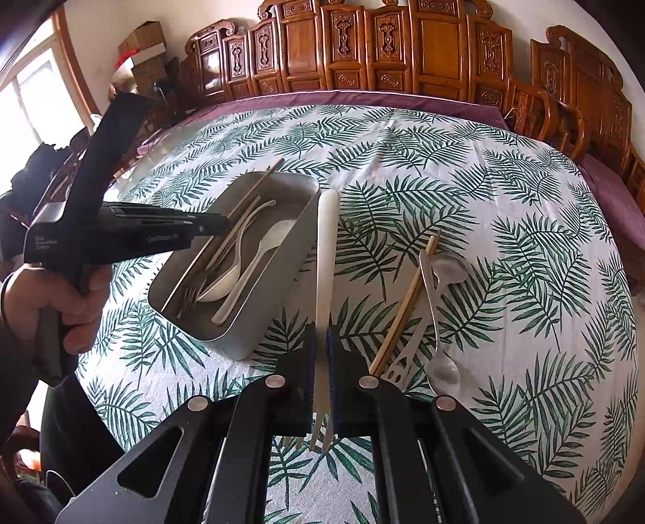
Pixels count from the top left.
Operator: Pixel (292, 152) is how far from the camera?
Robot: About 16.4 inches.
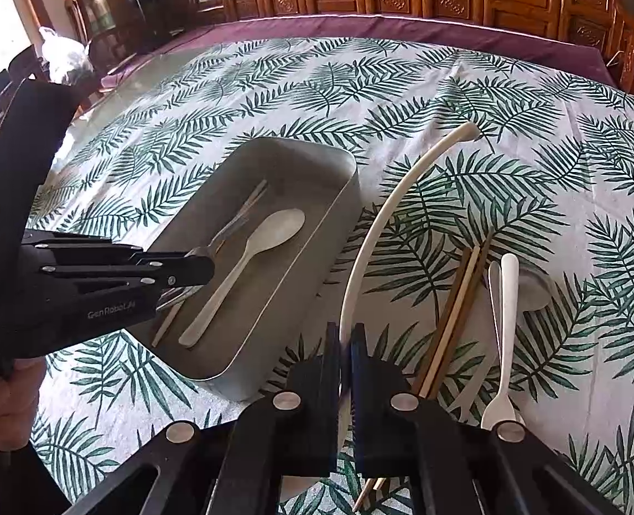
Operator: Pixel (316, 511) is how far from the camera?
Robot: About 6.6 inches.
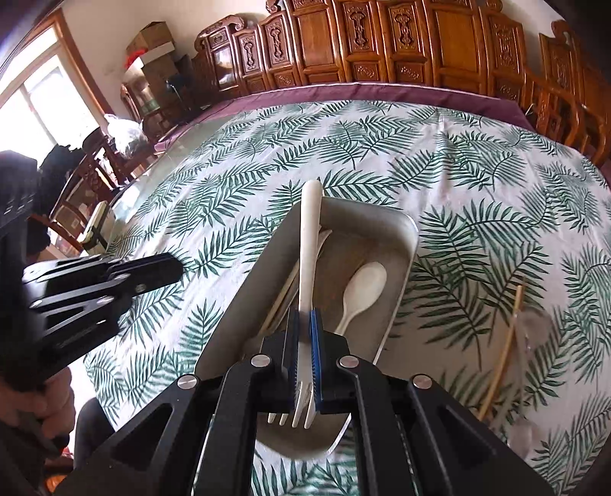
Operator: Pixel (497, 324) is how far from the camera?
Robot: About 6.1 inches.
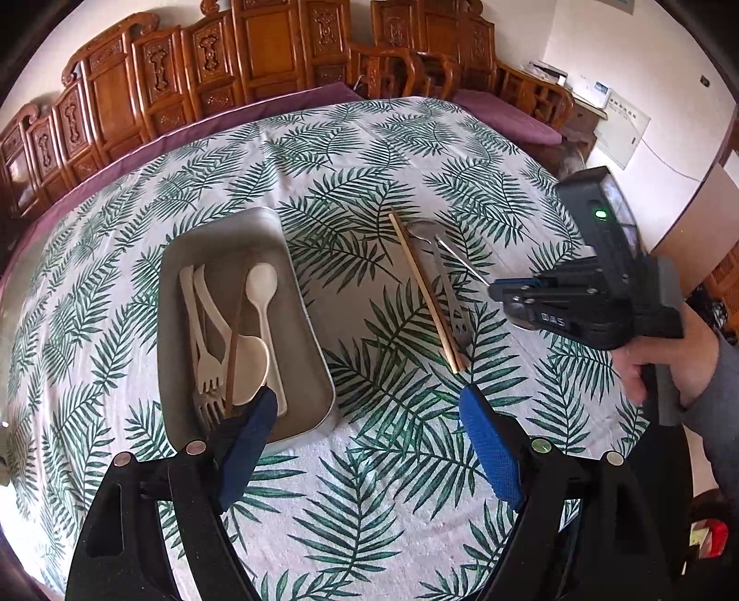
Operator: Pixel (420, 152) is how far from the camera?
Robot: About 16.1 inches.
